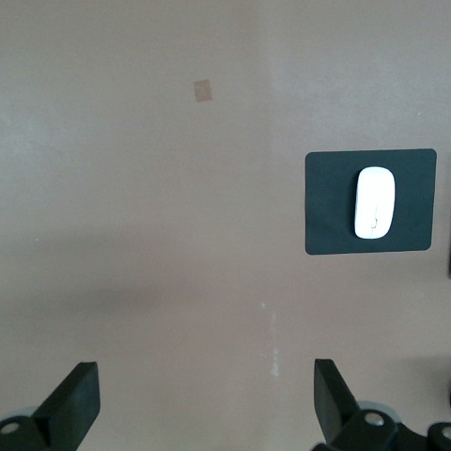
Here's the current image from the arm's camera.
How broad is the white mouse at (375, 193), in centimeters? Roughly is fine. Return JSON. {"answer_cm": 6}
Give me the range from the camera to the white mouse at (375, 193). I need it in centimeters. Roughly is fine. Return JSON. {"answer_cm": 56}
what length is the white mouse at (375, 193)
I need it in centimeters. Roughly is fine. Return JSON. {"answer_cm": 11}
